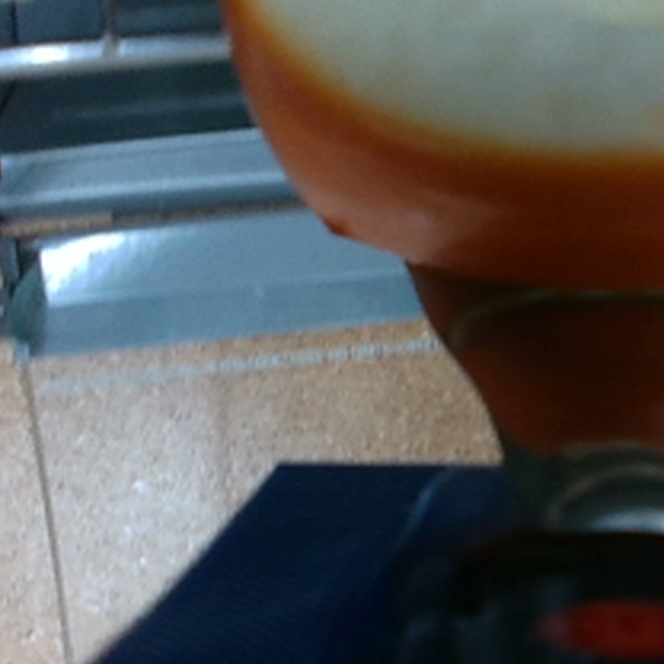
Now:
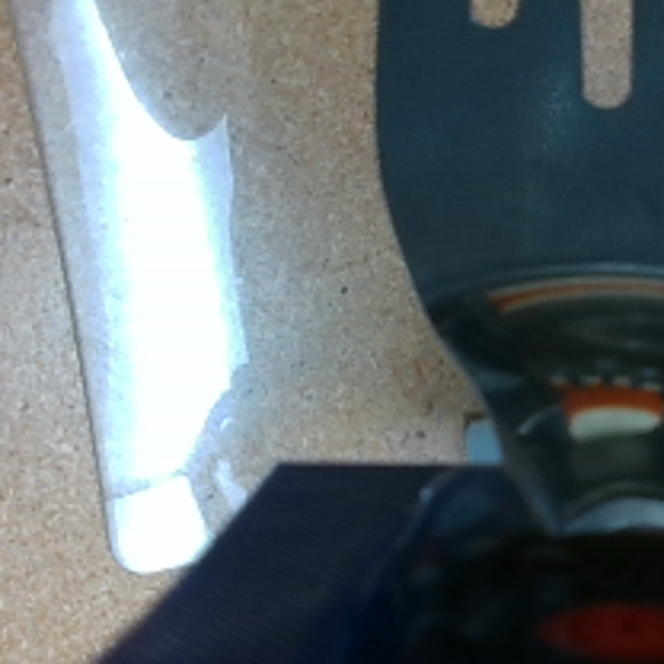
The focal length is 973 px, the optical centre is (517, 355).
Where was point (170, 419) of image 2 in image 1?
out of view
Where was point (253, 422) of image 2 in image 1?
out of view
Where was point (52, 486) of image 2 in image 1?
out of view
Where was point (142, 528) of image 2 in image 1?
out of view
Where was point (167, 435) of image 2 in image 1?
out of view
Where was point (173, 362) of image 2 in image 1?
out of view
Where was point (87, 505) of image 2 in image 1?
out of view
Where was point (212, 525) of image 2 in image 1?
out of view
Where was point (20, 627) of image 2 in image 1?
out of view
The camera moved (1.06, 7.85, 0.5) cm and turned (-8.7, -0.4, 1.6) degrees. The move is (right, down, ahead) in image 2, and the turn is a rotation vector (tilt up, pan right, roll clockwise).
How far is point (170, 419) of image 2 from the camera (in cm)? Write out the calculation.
Match in image 1: out of view, so can't triangulate
Depth by eye ≈ 25.6 cm
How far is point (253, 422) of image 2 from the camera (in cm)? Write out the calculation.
Match in image 1: out of view, so can't triangulate
Depth by eye ≈ 25.7 cm
